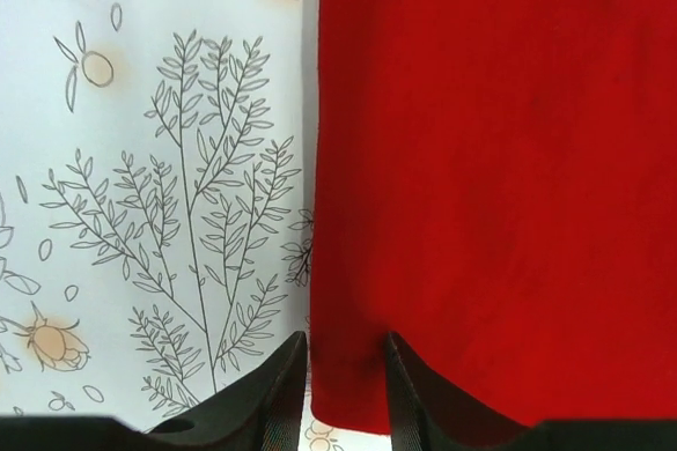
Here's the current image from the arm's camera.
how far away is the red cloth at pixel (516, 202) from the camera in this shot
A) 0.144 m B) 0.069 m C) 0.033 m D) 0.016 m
A)
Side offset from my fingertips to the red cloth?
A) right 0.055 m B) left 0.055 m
A)
